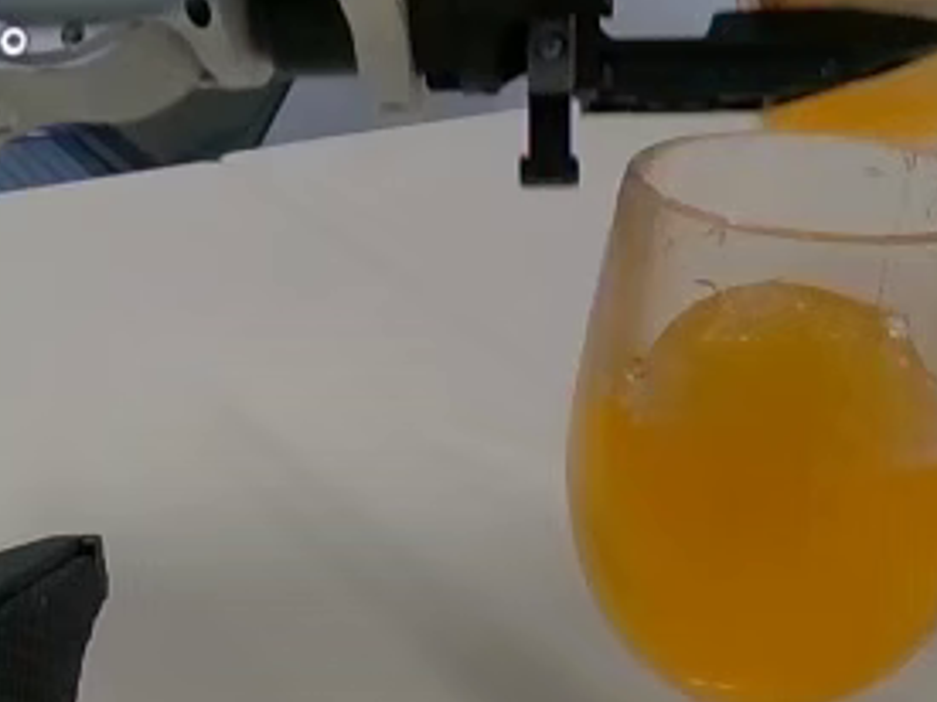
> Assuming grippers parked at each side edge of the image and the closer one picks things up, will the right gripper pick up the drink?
yes
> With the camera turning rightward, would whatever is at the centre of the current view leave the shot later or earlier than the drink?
earlier
